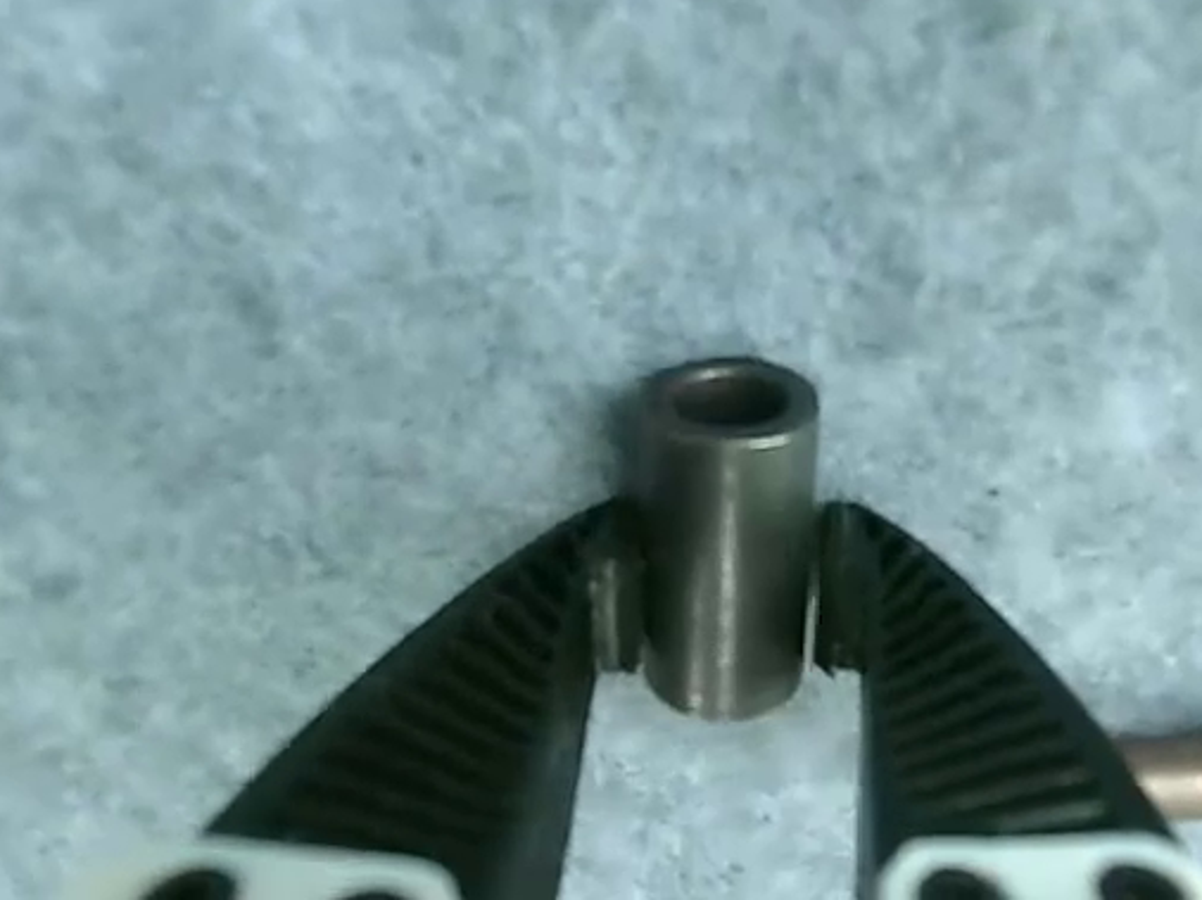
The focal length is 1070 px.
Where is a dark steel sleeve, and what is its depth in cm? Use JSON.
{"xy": [720, 530], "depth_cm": 10.1}
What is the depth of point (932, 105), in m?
0.096
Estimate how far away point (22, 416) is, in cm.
11.3
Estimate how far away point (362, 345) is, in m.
0.108
